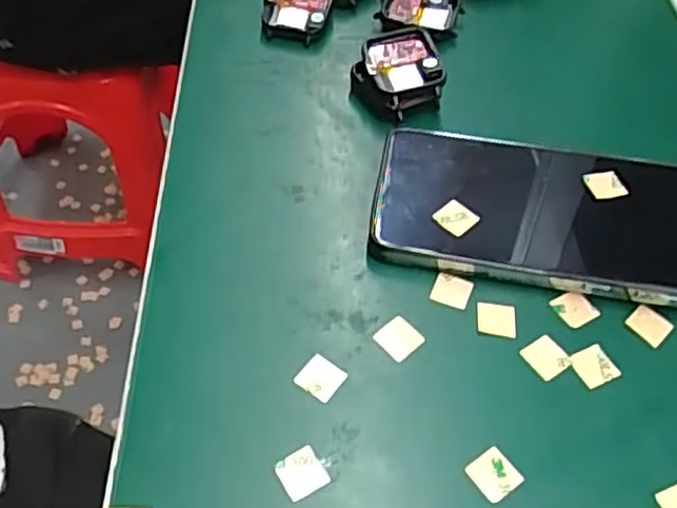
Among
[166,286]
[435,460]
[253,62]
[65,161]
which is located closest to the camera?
[435,460]

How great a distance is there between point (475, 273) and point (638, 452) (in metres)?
0.09

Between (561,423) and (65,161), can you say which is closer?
(561,423)

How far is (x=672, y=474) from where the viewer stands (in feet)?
0.85

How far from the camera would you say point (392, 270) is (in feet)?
1.01

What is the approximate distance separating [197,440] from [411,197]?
0.14 metres

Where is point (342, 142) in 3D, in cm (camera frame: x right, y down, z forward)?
(0.2, -5.6, 35.5)

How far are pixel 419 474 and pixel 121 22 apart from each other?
2.317ft

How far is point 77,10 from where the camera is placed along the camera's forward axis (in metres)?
0.76

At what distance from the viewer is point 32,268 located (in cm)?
114.7

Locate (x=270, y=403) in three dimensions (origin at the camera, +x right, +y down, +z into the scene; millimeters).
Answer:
(-26, 56, 265)

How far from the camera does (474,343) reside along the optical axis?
28.7 cm

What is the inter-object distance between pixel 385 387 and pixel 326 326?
35 millimetres

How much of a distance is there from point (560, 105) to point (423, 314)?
19.2 cm

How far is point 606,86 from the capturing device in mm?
424

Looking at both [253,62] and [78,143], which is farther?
[78,143]

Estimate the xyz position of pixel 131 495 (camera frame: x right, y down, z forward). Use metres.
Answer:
(-0.071, 0.083, 0.238)

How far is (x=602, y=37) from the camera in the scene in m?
0.44

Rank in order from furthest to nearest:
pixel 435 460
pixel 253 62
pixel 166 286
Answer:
1. pixel 253 62
2. pixel 166 286
3. pixel 435 460

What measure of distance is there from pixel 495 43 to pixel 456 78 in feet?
0.14

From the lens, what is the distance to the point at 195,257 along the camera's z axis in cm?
30.0

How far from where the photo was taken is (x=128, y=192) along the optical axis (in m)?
1.03
